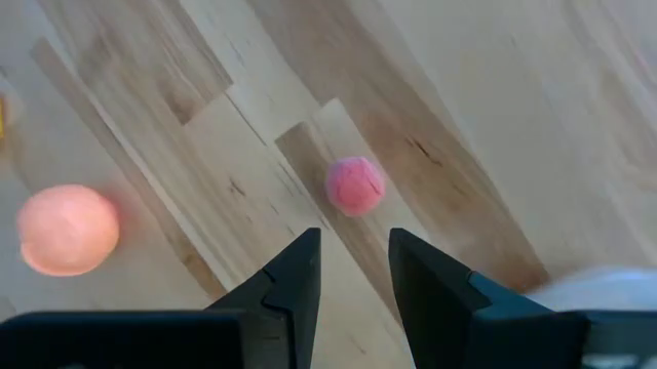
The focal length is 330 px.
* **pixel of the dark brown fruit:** Not visible.
* **required jaw opening for the small pink ball at pixel (353, 185):** 3.2 cm.
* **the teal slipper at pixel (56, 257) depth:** Not in this picture.
